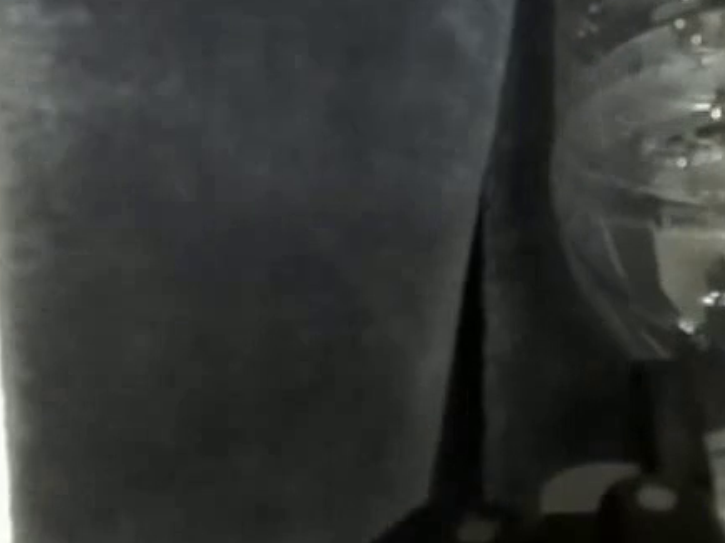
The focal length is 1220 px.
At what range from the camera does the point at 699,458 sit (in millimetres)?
134

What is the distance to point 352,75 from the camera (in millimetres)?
222

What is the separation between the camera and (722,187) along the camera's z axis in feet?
0.492

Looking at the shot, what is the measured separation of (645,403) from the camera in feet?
0.499

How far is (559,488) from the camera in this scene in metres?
0.126

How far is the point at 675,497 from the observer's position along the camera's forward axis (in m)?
0.120
